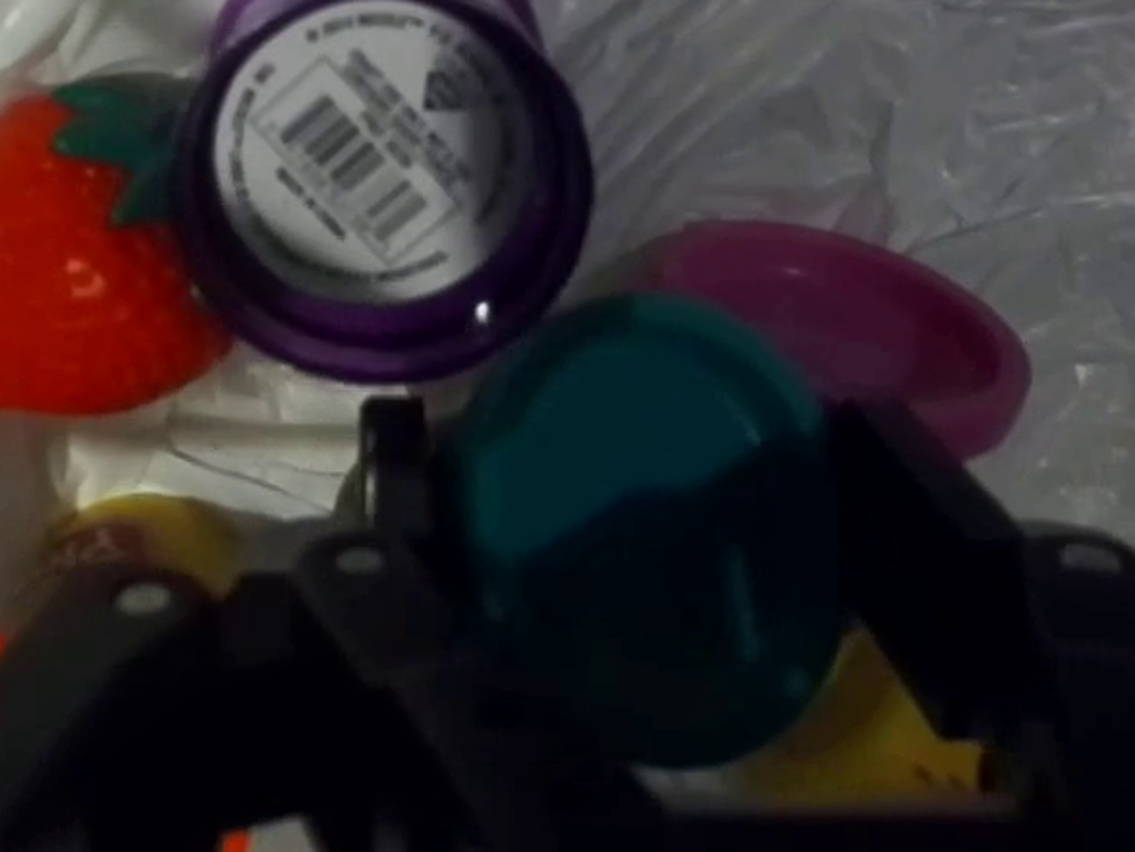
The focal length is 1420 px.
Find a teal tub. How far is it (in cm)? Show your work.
Location: (655, 495)
Opposite edges: (614, 296), (673, 767)
Apparent size = √((673 − 614)² + (767 − 296)²) = 475 px
Actual size ≈ 5.1 cm
Distance from the camera = focal length × actual size / apparent size = 1420 × 5.1 / 475 = 15.2 cm
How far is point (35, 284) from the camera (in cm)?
18.0
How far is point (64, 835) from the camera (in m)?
0.092
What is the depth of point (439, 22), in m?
0.152
